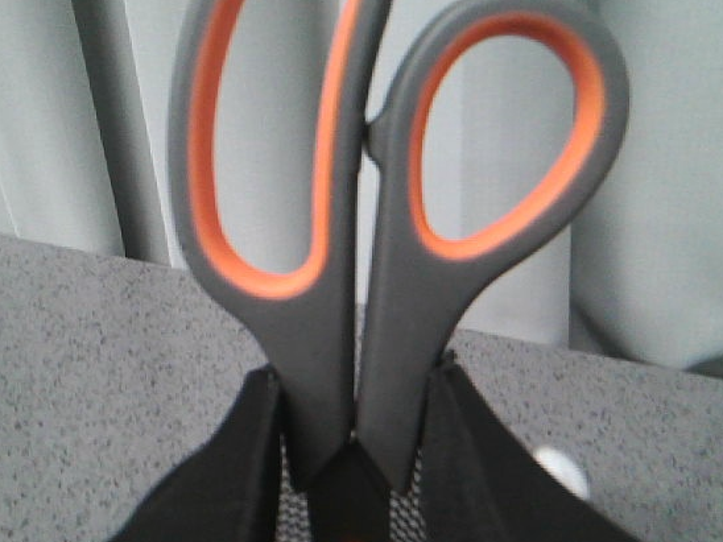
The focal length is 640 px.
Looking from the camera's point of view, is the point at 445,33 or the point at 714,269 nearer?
the point at 445,33

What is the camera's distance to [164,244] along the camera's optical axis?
1.433 ft

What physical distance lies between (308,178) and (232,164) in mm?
45

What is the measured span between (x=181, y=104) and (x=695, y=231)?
30.9 cm

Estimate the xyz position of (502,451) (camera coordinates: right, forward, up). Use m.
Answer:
(0.018, 0.084, -0.023)

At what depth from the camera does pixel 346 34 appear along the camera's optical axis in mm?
114

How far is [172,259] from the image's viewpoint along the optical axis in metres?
0.432

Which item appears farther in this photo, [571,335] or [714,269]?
[571,335]

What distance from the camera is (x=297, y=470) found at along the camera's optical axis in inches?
4.50

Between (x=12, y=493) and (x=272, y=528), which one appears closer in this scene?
(x=272, y=528)

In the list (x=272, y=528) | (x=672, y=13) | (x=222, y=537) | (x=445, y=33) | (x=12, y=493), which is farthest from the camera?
(x=672, y=13)

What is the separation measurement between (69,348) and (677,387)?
31.3cm

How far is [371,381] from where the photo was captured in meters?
0.120

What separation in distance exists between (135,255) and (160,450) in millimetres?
201

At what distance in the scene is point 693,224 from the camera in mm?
344

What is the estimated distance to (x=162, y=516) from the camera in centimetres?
7.2

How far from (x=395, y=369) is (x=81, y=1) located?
13.82 inches

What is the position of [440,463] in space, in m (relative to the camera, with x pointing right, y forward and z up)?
(0.011, 0.095, -0.028)

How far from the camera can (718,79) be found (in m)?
0.303

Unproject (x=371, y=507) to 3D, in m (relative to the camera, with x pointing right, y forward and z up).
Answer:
(0.002, 0.122, -0.043)

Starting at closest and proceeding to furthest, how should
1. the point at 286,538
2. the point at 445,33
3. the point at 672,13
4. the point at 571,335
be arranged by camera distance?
the point at 445,33, the point at 286,538, the point at 672,13, the point at 571,335

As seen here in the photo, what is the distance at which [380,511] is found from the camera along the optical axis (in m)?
0.122

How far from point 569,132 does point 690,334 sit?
0.488ft
